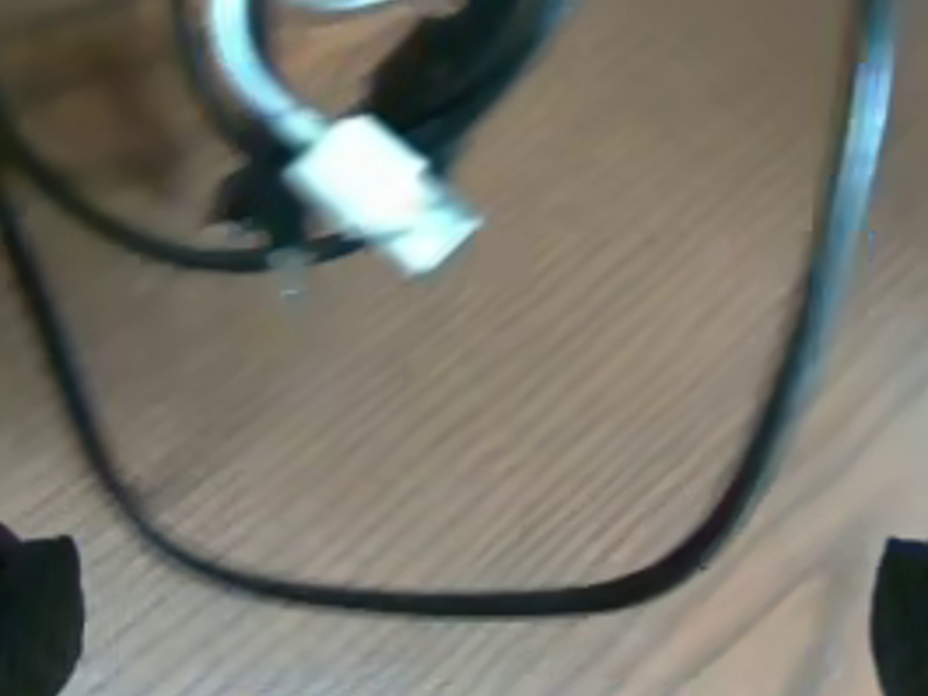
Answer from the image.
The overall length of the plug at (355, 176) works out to 3 cm.
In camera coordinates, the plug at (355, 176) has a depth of 16 cm.
